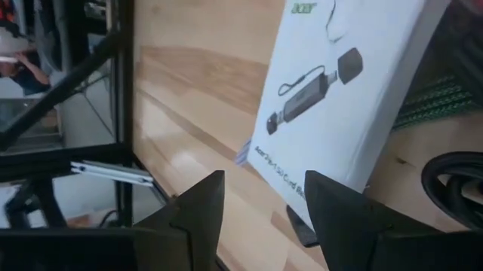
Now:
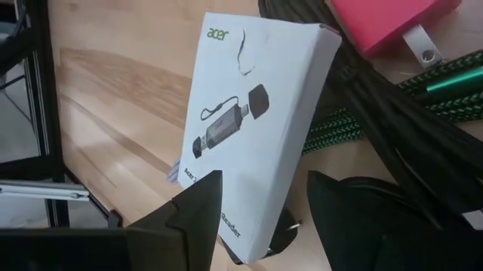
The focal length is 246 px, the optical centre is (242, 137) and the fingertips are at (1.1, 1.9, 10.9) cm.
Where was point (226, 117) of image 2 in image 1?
[308, 88]
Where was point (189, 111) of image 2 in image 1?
[266, 89]
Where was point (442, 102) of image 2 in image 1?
out of view
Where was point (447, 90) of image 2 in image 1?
out of view
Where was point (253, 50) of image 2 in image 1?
[345, 16]
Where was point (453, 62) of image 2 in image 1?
out of view
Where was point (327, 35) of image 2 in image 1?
out of view
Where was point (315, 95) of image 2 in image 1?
[419, 52]
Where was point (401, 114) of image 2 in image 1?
out of view
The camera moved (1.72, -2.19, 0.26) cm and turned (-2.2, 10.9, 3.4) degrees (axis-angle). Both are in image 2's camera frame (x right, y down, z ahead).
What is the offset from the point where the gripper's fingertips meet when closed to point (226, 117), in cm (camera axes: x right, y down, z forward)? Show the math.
Same point in image 1: (308, 88)
Lens distortion: small
Without the rotation = (308, 88) rotated by (2.2, -10.9, -3.4) degrees = (257, 77)
Parallax in y = 77 − 117 = -40 px
Pixels from centre = 77 − 137 = -60 px
Depth = (focal length × move down − pixels from centre × move ahead) / parallax = (246 × (-2.19) − (-60) × 0.26) / (-40) = (-538.74 − (-15.6)) / (-40) = -523.14 / (-40) = 13.1 cm
Right of the camera = (x − centre x) × depth / focal length = (226 − 242) × 13.1 / 246 = -0.9 cm
Down from the camera = (y − centre y) × depth / focal length = (117 − 137) × 13.1 / 246 = -1.1 cm
Offset = (right, down, depth) − fingertips = (-0.9, -1.1, 13.1) − (1.1, 1.9, 10.9) = (-2.0, -3.0, 2.2) cm
Would the fingertips close on that exact spot? no
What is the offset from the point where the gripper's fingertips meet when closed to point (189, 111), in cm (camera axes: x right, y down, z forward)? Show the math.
Same point in image 1: (266, 89)
Lens distortion: small
Without the rotation = (266, 89) rotated by (2.2, -10.9, -3.4) degrees = (216, 79)
Parallax in y = 79 − 111 = -32 px
Pixels from centre = 79 − 137 = -58 px
Depth = (focal length × move down − pixels from centre × move ahead) / parallax = (246 × (-2.19) − (-58) × 0.26) / (-32) = (-538.74 − (-15.08)) / (-32) = -523.66 / (-32) = 16.4 cm
Right of the camera = (x − centre x) × depth / focal length = (189 − 242) × 16.4 / 246 = -3.5 cm
Down from the camera = (y − centre y) × depth / focal length = (111 − 137) × 16.4 / 246 = -1.7 cm
Offset = (right, down, depth) − fingertips = (-3.5, -1.7, 16.4) − (1.1, 1.9, 10.9) = (-4.6, -3.6, 5.5) cm
Would the fingertips close on that exact spot? no
